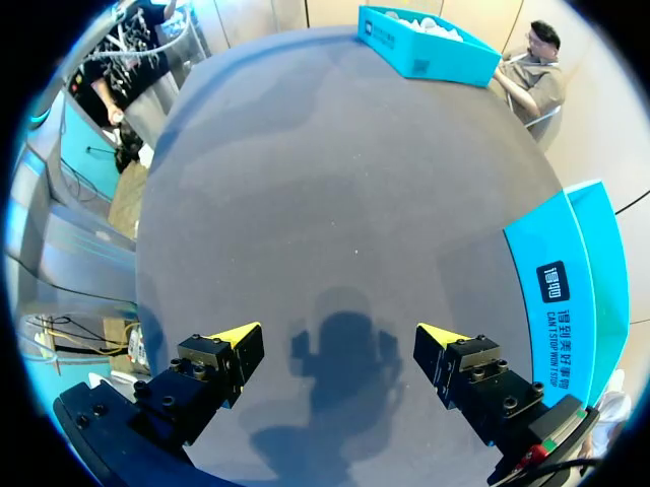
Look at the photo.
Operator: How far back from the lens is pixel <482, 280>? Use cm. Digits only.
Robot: 25.4
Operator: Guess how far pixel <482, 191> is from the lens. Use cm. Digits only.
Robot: 29.1
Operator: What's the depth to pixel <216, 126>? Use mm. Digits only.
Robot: 342
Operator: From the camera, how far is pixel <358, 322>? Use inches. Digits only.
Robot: 9.7
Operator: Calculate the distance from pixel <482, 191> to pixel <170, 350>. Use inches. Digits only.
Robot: 22.6
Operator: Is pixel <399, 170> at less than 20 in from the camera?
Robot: yes
